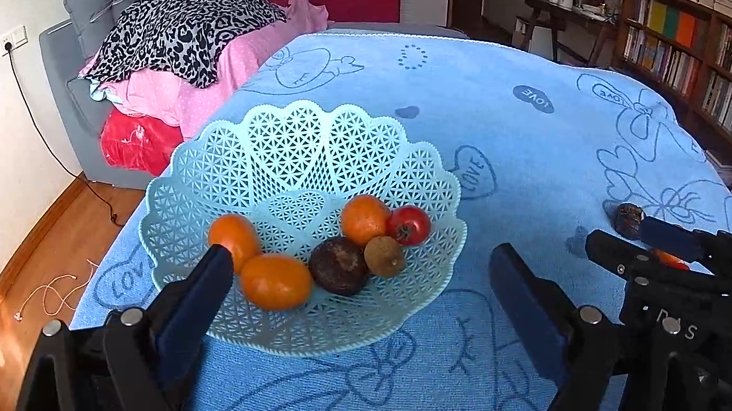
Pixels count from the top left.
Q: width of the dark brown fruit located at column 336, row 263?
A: 3.9 cm.
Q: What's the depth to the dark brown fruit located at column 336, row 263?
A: 19.7 cm.
